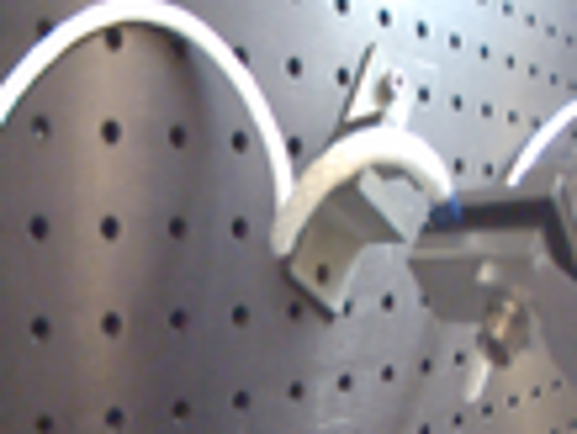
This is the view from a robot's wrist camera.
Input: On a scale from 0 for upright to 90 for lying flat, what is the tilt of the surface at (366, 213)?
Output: 1 deg
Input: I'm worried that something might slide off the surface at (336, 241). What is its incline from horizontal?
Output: 0 deg
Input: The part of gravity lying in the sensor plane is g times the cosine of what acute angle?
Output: 58 deg
